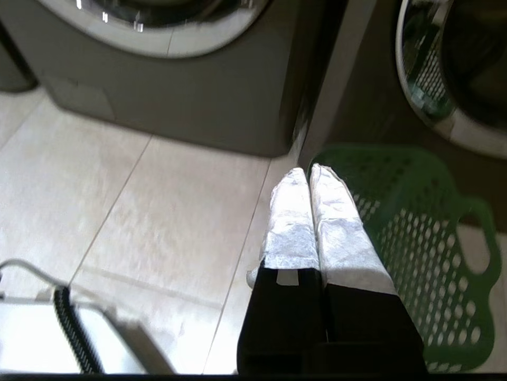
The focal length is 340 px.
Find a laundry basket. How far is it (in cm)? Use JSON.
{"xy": [411, 204], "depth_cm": 70.8}
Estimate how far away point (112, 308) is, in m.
0.717
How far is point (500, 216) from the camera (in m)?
0.820
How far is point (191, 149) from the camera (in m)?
0.936
